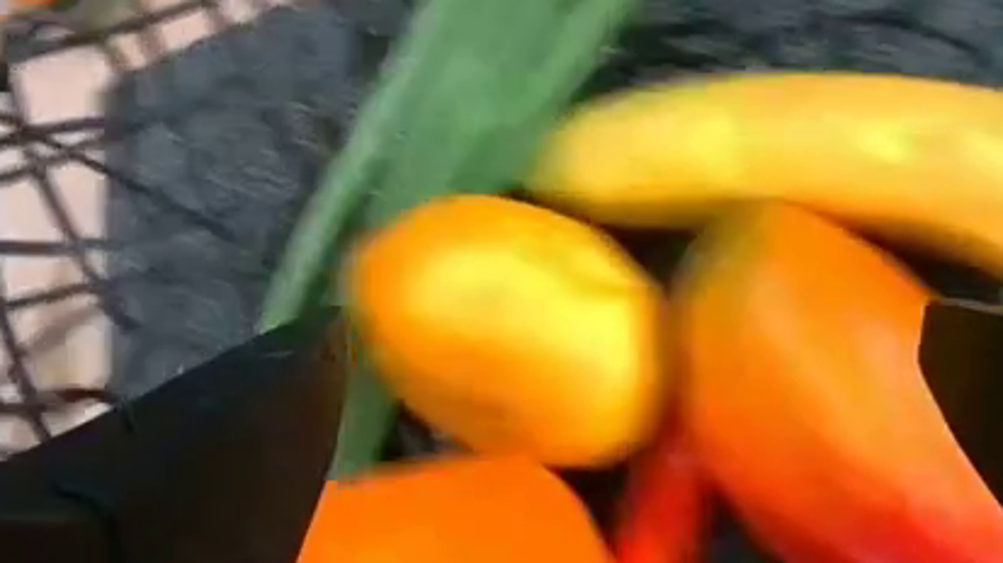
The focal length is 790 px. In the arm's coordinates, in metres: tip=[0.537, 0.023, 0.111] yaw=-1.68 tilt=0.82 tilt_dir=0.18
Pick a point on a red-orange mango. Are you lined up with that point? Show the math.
Red-orange mango: at (819, 406)
Where the gripper would land if it went straight down: (696, 394)
Offset right in the image ~ 0.023 m
Offset up in the image ~ -0.005 m
Image right, in the arm's axes = (cos(yaw), sin(yaw)) = (cos(-1.68), sin(-1.68)) = (-0.109, -0.994)
Image up, in the arm's axes = (-sin(yaw), cos(yaw)) = (0.994, -0.109)
Move = offset right * image right + offset up * image up = 0.023 * (-0.109, -0.994) + (-0.005) * (0.994, -0.109) = (-0.007, -0.022) m
New position = tip + move = (0.537, 0.023) + (-0.007, -0.022) = (0.530, 0.001) m
Length of the move = sqrt((-0.007)**2 + (-0.022)**2) = 0.023 m
Lined up (within 0.02 m)? 0.023 >= 0.02, so no
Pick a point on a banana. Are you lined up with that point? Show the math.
Banana: at (916, 188)
Where the gripper would land if it went straight down: (696, 394)
Offset right in the image ~ 0.045 m
Offset up in the image ~ 0.035 m
Image right, in the arm's axes = (cos(yaw), sin(yaw)) = (cos(-1.68), sin(-1.68)) = (-0.109, -0.994)
Image up, in the arm's axes = (-sin(yaw), cos(yaw)) = (0.994, -0.109)
Move = offset right * image right + offset up * image up = 0.045 * (-0.109, -0.994) + 0.035 * (0.994, -0.109) = (0.030, -0.049) m
New position = tip + move = (0.537, 0.023) + (0.030, -0.049) = (0.567, -0.026) m
Length of the move = sqrt(0.030**2 + (-0.049)**2) = 0.057 m
Lined up (within 0.02 m)? 0.057 >= 0.02, so no
